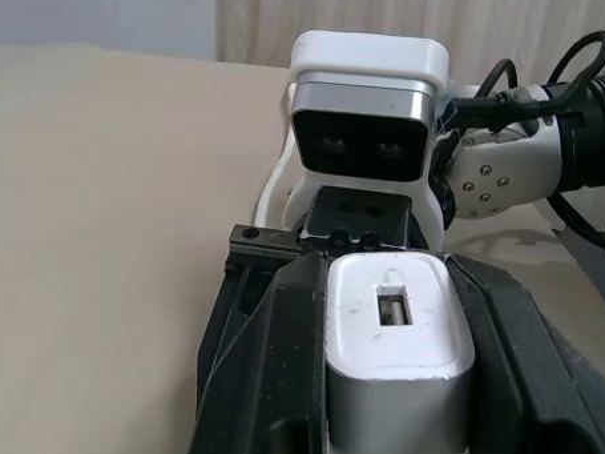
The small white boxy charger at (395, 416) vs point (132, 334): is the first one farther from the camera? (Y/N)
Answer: N
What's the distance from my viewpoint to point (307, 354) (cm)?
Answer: approx. 6.8cm
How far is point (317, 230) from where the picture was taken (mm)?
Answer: approx. 182mm
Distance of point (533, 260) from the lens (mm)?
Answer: approx. 300mm
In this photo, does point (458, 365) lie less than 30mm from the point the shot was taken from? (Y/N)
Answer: N
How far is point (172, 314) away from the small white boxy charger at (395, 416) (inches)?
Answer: approx. 7.2in
